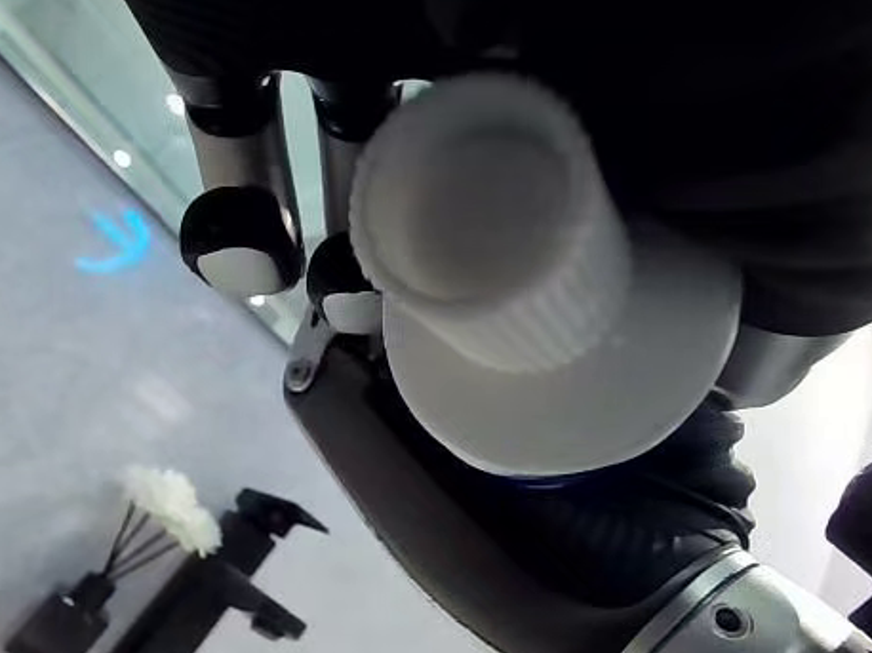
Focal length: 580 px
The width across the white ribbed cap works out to 2.5 cm.
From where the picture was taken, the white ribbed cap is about 5.8 cm away.
